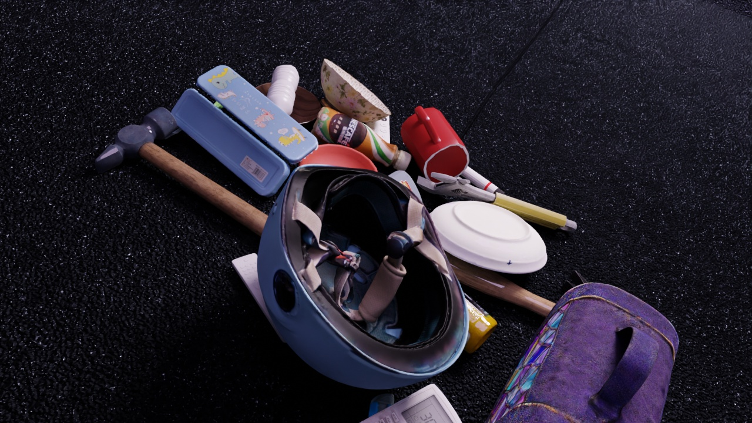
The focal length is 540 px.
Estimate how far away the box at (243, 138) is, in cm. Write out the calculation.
Opposite edges: (184, 91), (287, 178)
Physical span ≈ 19.7 cm
Span in the image = √((287 − 184)² + (178 − 91)²) = 135 px
Depth = focal length × physical span / span in the image = 540 × 19.7 / 135 = 78.8 cm
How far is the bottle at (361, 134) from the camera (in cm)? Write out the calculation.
Opposite edges: (316, 119), (409, 162)
Physical span ≈ 16.8 cm
Span in the image = √((409 − 316)² + (162 − 119)²) = 102 px
Depth = focal length × physical span / span in the image = 540 × 16.8 / 102 = 88.9 cm
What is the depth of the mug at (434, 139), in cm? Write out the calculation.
Opposite edges: (416, 107), (458, 175)
Physical span ≈ 13.1 cm
Span in the image = √((458 − 416)² + (175 − 107)²) = 80 px
Depth = focal length × physical span / span in the image = 540 × 13.1 / 80 = 88.4 cm
